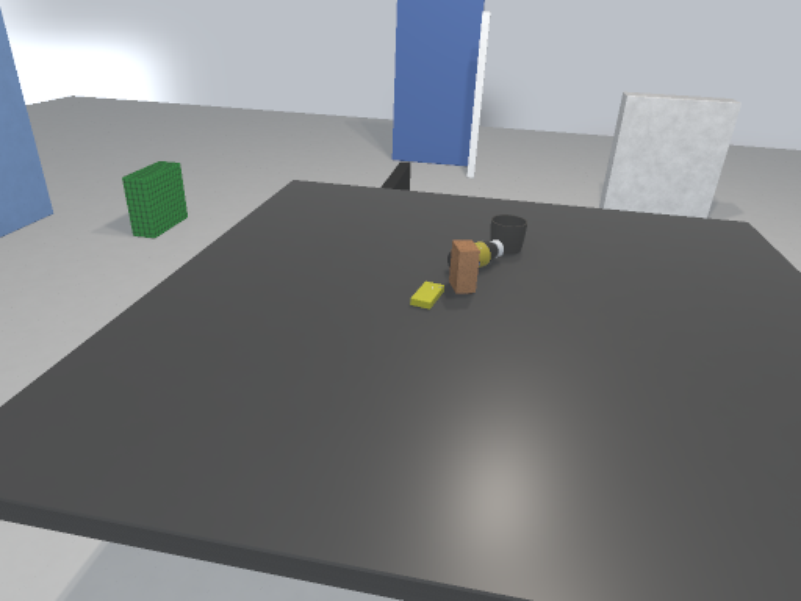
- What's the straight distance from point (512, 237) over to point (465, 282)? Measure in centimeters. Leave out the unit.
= 19
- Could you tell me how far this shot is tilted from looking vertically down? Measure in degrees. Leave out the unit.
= 62
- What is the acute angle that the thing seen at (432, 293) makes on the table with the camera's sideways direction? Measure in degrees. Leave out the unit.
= 68
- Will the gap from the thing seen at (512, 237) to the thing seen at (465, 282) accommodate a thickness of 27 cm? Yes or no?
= no
